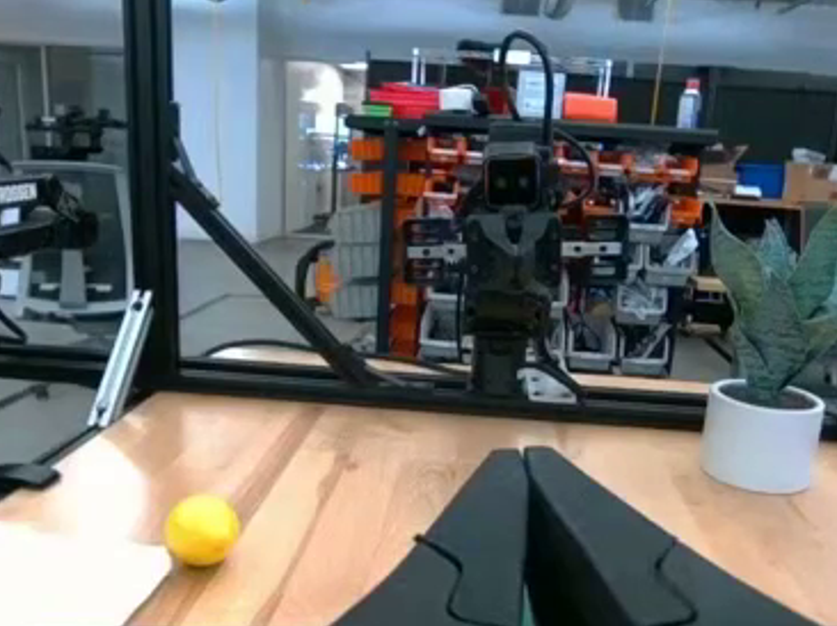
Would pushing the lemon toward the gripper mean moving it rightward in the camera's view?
Yes.
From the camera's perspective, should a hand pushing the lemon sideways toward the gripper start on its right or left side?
Left.
